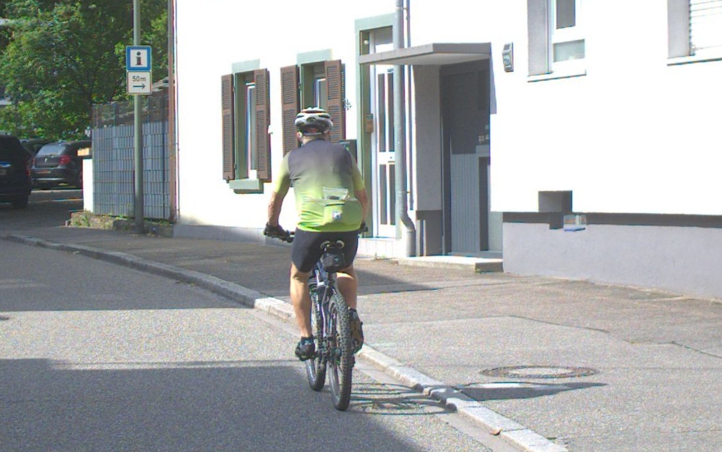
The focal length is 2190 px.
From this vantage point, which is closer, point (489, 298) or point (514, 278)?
point (489, 298)

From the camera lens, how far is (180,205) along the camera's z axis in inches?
1427

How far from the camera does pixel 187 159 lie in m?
36.0

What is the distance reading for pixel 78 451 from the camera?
11296mm

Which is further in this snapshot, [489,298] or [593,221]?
[593,221]

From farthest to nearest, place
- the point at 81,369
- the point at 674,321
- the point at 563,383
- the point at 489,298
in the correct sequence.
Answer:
the point at 489,298, the point at 674,321, the point at 81,369, the point at 563,383

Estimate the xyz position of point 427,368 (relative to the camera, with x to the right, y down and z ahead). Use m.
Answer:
(0.46, 0.97, 15.12)

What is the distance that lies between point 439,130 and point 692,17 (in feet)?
20.1

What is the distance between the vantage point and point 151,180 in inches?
1504

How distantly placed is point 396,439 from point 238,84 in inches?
843

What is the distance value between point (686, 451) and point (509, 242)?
44.2 feet

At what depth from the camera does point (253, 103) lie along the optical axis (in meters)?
31.9

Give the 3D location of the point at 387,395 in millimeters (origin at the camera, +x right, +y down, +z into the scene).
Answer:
(165, 1050, 13655)

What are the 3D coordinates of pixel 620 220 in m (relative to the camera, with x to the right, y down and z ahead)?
(2.50, -0.05, 21.07)

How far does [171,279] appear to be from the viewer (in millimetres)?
25427

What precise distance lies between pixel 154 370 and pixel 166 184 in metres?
22.2

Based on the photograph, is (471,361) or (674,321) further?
(674,321)

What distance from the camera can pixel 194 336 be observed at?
59.2ft

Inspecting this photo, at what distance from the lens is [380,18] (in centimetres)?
2709

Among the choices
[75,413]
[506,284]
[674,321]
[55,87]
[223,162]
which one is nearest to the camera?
[75,413]

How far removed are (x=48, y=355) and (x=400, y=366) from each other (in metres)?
2.79

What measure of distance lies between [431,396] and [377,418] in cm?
124

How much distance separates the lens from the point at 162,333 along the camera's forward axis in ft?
59.7
